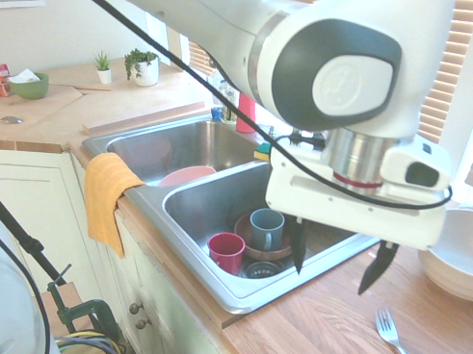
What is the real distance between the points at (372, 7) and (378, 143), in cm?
11.4
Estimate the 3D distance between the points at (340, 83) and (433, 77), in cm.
9.9
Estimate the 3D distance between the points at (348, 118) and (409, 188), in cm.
11.7
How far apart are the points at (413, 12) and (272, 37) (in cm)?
11.1
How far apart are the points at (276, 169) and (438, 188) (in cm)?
16.6
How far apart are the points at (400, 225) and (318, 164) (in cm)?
11.1
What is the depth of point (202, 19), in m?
0.350
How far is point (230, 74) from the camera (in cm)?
38.8
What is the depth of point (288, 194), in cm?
44.2
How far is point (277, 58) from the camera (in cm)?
28.2
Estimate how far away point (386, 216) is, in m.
0.413
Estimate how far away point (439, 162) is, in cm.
36.4
